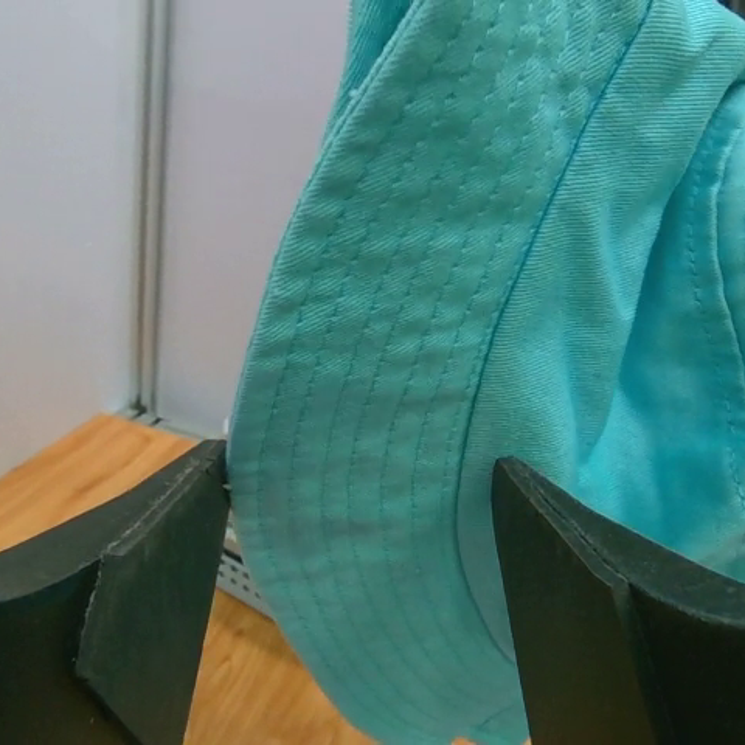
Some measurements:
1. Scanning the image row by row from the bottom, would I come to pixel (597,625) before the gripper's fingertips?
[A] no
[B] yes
[B]
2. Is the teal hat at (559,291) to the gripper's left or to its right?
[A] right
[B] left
[A]
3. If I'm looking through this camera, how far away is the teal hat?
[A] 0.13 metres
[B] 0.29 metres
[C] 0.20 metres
[A]
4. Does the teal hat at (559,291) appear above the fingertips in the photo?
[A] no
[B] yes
[B]
